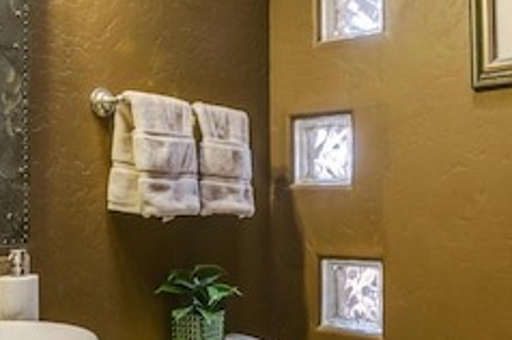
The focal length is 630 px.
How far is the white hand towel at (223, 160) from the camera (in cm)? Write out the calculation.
Opposite edges: (220, 106), (228, 215)
True size ≈ 28.7 cm
Size in pixels = sqrt((228 - 220)^2 + (215 - 106)^2) = 109 px
Depth = focal length * true size / size in pixels = 630 * 28.7 / 109 = 165.9 cm
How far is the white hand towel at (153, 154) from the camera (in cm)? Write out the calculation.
Opposite edges: (152, 93), (152, 217)
True size ≈ 29.1 cm
Size in pixels = 217 - 93 = 124 px
Depth = focal length * true size / size in pixels = 630 * 29.1 / 124 = 147.8 cm
